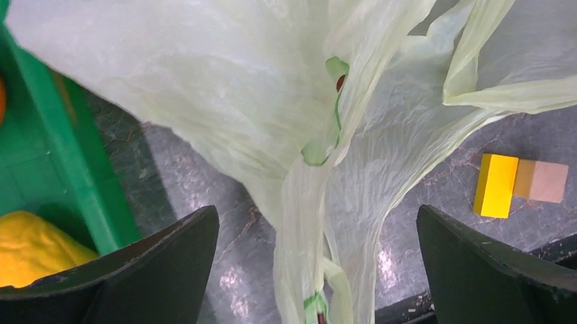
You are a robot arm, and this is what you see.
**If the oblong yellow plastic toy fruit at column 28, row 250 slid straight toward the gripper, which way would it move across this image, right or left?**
right

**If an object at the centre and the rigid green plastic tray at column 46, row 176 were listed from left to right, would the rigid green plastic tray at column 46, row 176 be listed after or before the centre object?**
before

